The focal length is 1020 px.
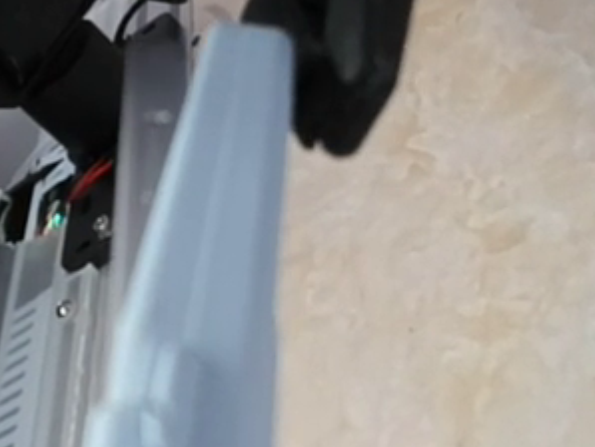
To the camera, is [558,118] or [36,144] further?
[36,144]

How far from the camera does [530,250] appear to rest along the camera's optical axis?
1.139ft

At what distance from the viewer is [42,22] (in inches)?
19.57

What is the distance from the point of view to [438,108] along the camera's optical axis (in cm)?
42.6

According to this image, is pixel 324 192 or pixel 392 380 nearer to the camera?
pixel 392 380

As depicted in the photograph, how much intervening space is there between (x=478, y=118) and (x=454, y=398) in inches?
4.94

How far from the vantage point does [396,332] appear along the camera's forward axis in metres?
0.362

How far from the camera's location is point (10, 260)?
0.574m

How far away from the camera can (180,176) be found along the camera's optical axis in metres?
0.093

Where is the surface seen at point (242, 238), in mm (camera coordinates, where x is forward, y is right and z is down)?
(87, -5, 1)

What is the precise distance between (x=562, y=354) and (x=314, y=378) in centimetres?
9.7

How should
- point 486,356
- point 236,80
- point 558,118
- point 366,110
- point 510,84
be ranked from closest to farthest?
point 236,80
point 366,110
point 486,356
point 558,118
point 510,84

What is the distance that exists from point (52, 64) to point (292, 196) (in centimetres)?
15.9

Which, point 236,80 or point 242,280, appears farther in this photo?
point 236,80

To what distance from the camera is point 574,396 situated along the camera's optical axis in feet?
0.990

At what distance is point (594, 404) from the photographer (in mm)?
296

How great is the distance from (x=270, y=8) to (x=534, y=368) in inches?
7.02

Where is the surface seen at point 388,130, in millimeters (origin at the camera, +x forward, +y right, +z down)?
(437, 39, -40)

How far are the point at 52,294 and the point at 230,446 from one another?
0.470 meters

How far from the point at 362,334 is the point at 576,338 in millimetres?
86

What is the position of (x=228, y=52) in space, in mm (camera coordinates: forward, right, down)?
(116, -8, -20)

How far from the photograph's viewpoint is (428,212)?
0.391m

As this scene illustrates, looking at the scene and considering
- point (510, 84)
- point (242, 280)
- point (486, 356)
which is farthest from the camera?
point (510, 84)
